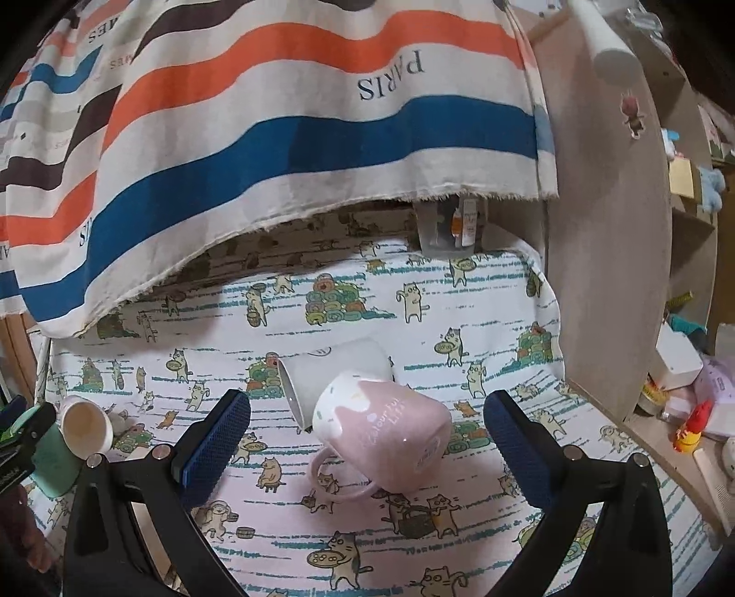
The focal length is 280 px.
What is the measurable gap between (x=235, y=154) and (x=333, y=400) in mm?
270

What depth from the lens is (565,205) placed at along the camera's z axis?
0.279 m

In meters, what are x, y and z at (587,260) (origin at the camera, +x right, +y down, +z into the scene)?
(0.268, -0.061, 0.263)

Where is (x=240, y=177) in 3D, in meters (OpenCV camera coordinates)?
(-0.136, -0.142, 0.256)

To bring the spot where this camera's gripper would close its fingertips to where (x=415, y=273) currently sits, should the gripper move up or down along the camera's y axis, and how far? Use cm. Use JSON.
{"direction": "up", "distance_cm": 8.3}

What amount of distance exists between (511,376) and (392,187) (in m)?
0.307

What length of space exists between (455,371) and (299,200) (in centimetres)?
28.5

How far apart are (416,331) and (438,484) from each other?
0.199m

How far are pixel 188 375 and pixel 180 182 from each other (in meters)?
0.271

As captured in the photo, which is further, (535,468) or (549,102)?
(549,102)

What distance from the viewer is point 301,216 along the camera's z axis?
264mm

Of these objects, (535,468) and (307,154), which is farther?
(307,154)

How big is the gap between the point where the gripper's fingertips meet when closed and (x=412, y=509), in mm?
139

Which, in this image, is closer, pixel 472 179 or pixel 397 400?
pixel 397 400

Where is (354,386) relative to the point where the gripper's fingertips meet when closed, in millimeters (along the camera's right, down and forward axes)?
(-11, 24, 88)

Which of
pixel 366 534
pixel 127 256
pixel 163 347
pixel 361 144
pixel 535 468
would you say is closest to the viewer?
pixel 535 468

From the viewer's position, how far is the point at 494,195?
0.270 meters

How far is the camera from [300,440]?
0.270 metres

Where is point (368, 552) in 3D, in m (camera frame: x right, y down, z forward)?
(0.001, 0.171, 0.145)

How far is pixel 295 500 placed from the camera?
0.195 metres

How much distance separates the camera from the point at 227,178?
26.3cm

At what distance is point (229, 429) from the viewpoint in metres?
0.087

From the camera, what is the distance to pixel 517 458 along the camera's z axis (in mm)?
74

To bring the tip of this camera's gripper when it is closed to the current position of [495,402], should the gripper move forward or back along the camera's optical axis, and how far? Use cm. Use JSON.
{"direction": "back", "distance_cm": 3.1}

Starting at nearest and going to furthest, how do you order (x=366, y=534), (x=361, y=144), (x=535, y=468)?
(x=535, y=468)
(x=366, y=534)
(x=361, y=144)

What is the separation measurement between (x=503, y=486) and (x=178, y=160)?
0.456 meters

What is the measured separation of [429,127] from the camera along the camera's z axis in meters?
0.248
